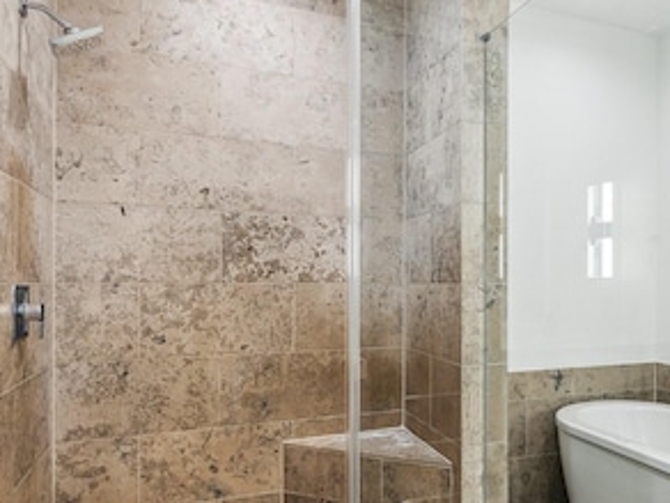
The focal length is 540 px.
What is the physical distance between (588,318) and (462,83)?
35.4 inches

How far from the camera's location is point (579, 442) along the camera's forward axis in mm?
1670

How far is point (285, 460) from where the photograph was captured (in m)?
2.50

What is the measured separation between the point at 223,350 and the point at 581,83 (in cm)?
181

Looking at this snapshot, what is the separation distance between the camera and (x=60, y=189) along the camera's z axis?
242 centimetres

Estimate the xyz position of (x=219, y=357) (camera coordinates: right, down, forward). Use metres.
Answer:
(-0.47, 0.47, 2.50)

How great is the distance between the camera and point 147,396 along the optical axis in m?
2.43

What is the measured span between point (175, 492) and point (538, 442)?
60.7 inches

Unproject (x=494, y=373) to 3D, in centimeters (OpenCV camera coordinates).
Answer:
(57, 43, 181)

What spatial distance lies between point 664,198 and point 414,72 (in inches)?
35.6

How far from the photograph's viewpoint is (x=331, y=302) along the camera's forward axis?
261 centimetres

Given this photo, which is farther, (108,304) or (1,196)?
(108,304)

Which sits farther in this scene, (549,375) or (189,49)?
(189,49)

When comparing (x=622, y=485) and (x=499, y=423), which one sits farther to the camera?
(x=499, y=423)

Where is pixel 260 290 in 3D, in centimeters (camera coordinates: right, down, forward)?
(-30, 19, 256)

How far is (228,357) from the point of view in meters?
2.51

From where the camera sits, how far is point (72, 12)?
8.18ft

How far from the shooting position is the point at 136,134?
2503 mm

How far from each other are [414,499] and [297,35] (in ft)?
6.81

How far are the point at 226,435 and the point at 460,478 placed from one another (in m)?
1.12

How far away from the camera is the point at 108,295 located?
95.7 inches

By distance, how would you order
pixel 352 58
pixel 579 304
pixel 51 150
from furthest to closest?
1. pixel 51 150
2. pixel 579 304
3. pixel 352 58

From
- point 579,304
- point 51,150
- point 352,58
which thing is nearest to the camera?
point 352,58
